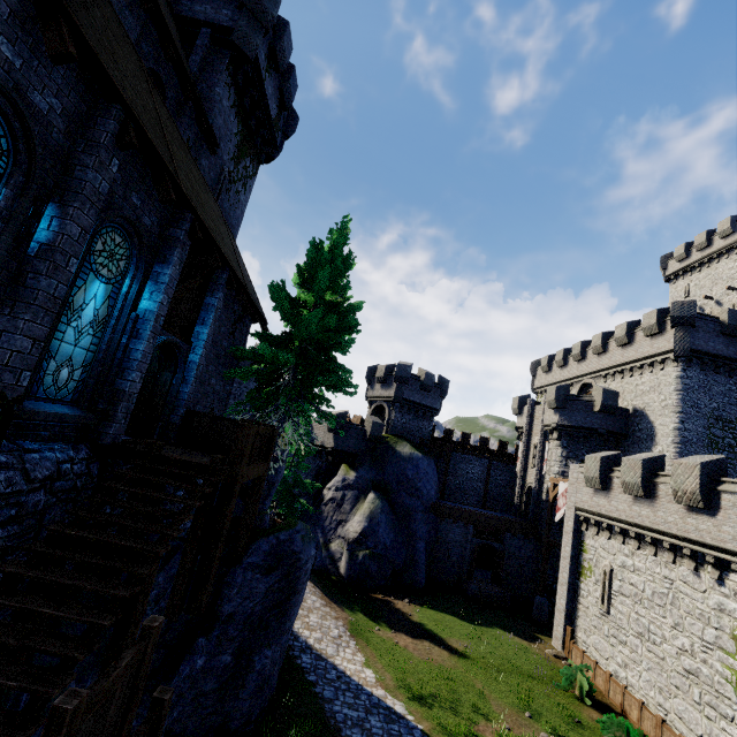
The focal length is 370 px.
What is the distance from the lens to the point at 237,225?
67.3 ft

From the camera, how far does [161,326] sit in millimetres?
9672

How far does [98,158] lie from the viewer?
20.0ft

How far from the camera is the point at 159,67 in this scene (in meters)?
11.8

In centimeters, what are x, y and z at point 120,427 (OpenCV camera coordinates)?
(-560, 134, 832)

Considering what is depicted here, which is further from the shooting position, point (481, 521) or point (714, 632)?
point (481, 521)

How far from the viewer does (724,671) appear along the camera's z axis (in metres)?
13.4

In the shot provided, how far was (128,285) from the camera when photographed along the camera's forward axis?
26.8 ft

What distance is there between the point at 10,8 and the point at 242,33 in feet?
49.3

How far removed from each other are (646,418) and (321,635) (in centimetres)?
2639

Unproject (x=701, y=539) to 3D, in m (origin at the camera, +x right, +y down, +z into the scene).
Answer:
(13.37, 6.86, 14.78)

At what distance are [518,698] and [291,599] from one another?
38.0ft

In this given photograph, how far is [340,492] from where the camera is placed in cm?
2958

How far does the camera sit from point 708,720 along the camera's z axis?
1360cm

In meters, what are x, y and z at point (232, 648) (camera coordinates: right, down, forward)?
(-3.76, 7.73, 10.16)

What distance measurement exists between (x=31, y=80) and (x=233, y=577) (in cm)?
1128

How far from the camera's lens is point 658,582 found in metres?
16.8

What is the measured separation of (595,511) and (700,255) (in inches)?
1423

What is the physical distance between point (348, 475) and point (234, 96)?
25.7 metres

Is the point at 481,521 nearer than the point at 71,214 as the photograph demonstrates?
No

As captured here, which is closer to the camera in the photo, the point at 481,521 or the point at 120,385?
the point at 120,385

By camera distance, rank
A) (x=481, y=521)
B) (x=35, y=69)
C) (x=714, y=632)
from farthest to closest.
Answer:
(x=481, y=521) > (x=714, y=632) > (x=35, y=69)

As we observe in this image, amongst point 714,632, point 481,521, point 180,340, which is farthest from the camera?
point 481,521
